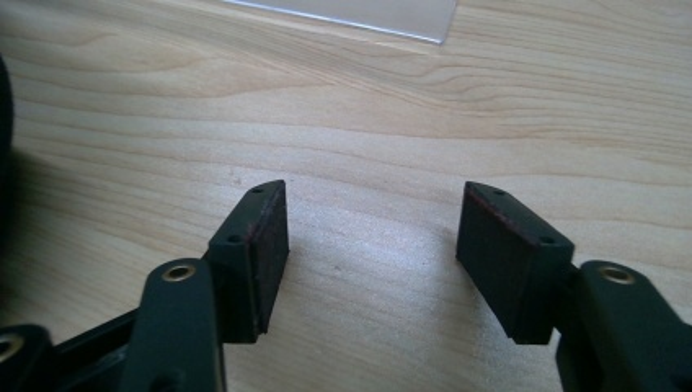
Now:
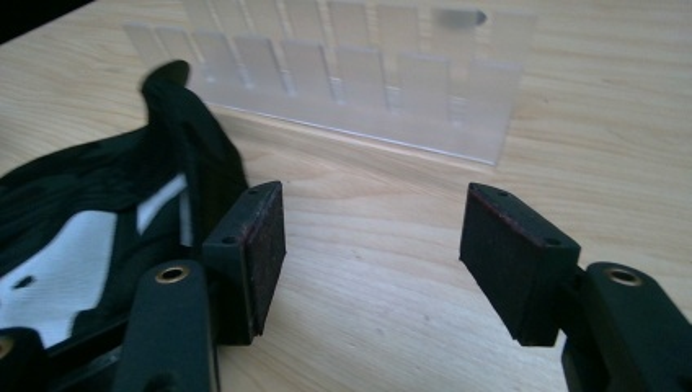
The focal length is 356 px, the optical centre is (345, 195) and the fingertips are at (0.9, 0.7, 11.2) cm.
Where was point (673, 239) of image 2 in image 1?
[671, 136]
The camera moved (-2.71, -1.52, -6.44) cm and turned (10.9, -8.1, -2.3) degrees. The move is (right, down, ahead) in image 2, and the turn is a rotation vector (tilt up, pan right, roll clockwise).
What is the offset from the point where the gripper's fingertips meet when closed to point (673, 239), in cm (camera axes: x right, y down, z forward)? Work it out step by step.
Same point in image 1: (671, 136)
Lens distortion: small
Without the rotation = (671, 136) rotated by (-10.9, 8.1, 2.3) degrees = (774, 217)
Disparity in x = 774 - 673 = 101 px
Pixels from centre = 774 - 345 = 429 px
Depth = (focal length × move right - pixels from centre × move ahead) / disparity = (356 × (-2.71) - 429 × (-6.44)) / 101 = (-964.76 - (-2762.76)) / 101 = 1798 / 101 = 17.8 cm
Right of the camera ≈ 16.6 cm
Down from the camera ≈ 2.2 cm
From the fingertips = (right, down, depth) - fingertips = (16.6, 2.2, 17.8) - (0.9, 0.7, 11.2) = (15.7, 1.5, 6.6) cm
Between the fingers? no
